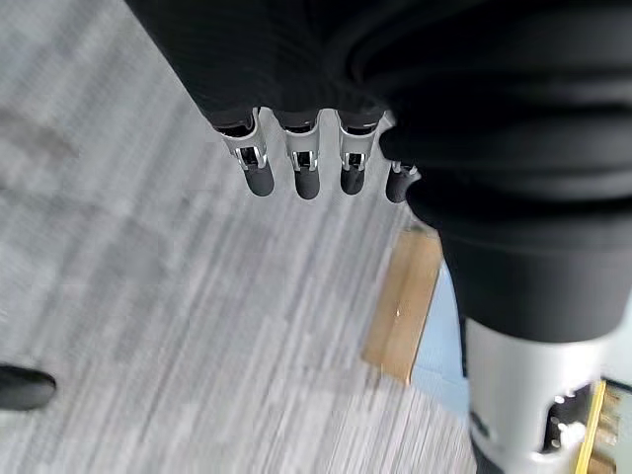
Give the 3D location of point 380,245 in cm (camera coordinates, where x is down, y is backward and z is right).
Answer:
(-2.5, -83.2, 15.6)

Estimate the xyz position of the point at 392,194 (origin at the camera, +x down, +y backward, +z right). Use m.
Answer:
(-0.033, -0.170, 0.038)

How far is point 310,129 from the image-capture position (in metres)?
0.144

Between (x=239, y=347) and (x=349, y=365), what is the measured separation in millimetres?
343

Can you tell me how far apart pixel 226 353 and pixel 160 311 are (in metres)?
0.154

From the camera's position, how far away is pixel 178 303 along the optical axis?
0.522 m

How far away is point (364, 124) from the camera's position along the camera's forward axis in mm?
138

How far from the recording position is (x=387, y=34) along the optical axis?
0.053m

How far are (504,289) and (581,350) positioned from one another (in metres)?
0.019

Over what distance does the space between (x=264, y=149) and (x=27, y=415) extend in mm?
539

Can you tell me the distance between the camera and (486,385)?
7.5 centimetres

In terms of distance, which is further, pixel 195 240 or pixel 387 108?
pixel 195 240

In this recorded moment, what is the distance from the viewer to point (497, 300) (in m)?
0.063

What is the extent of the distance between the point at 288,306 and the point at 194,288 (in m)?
0.212

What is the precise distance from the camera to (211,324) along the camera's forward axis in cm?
56.7

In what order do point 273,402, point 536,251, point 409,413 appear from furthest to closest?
point 409,413
point 273,402
point 536,251

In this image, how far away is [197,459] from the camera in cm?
59.5

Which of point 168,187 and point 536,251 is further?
point 168,187

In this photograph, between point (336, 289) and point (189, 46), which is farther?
point (336, 289)

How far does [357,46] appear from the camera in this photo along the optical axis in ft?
0.189

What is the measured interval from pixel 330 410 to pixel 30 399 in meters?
0.619

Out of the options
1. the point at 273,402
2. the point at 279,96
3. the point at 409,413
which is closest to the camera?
the point at 279,96

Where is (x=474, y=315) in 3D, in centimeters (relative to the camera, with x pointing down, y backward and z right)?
(1.4, -7.0, 3.4)
